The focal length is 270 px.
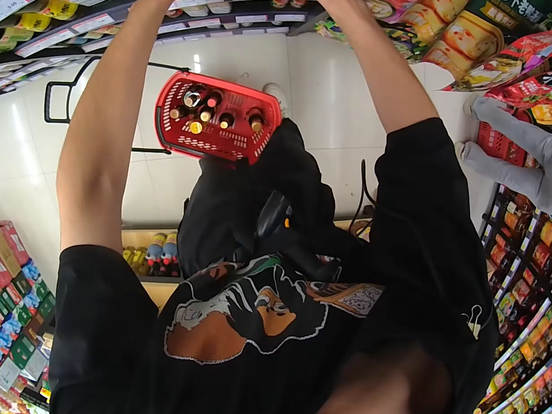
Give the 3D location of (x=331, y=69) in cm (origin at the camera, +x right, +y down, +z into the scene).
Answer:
(30.7, -67.1, 123.0)

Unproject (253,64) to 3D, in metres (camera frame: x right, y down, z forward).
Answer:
(-0.077, -0.653, 1.138)

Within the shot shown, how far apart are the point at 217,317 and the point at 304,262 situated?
0.597 feet

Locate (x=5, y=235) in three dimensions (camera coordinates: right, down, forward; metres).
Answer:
(-1.864, 0.239, 1.207)

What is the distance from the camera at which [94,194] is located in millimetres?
217

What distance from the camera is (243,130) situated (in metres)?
1.221

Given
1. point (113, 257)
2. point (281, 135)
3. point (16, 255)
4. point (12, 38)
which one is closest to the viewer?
point (113, 257)

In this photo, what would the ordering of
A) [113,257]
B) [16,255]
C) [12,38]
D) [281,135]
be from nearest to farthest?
[113,257]
[12,38]
[281,135]
[16,255]

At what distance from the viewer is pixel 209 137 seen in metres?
1.117

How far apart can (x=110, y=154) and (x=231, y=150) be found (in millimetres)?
915

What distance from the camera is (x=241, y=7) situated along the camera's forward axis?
612 millimetres

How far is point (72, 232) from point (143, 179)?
4.201 feet

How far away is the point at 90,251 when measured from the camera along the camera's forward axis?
0.645 feet

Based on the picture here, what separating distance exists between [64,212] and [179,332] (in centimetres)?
16.3

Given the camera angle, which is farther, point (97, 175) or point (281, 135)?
point (281, 135)

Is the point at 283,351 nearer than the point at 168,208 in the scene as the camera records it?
Yes

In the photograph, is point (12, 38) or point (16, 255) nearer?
point (12, 38)

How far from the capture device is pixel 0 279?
1.129 m

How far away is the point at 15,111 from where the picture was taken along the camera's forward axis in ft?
7.715

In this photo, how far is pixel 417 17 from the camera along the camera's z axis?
0.259 meters

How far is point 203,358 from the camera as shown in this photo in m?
0.207

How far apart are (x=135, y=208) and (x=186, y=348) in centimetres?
145.4

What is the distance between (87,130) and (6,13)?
0.752 feet
